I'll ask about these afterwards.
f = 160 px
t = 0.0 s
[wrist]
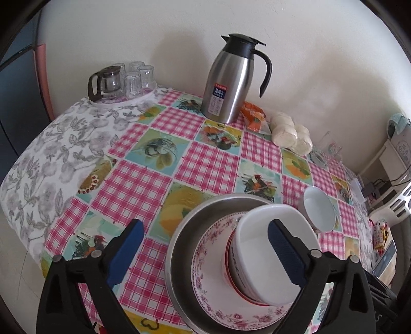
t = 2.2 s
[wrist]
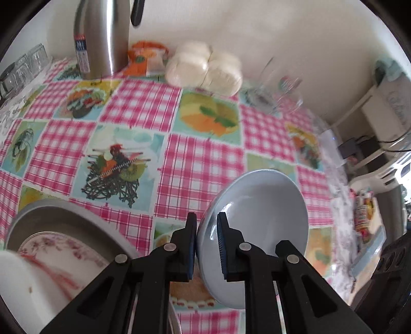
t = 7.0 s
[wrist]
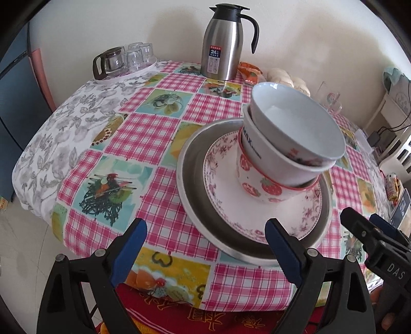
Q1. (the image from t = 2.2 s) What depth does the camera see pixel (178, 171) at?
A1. 8.3 in

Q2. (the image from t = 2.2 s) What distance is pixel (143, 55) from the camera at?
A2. 9.0 in

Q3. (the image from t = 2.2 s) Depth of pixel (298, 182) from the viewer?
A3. 10.5 in

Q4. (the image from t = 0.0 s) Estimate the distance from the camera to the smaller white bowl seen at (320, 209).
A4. 11.7 in

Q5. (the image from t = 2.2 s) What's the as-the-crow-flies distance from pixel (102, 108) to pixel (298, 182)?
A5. 15.1 in

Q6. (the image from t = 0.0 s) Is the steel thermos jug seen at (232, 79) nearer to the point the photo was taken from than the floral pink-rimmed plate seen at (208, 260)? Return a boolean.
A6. False

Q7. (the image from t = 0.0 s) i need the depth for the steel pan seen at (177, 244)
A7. 7.2 in

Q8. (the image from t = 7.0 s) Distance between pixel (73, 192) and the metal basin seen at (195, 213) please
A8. 8.9 in

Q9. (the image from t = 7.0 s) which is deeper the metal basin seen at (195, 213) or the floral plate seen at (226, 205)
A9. The floral plate

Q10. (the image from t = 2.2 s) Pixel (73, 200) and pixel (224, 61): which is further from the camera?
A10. Pixel (224, 61)

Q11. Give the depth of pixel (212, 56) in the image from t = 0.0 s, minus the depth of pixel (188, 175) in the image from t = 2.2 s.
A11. 9.2 in

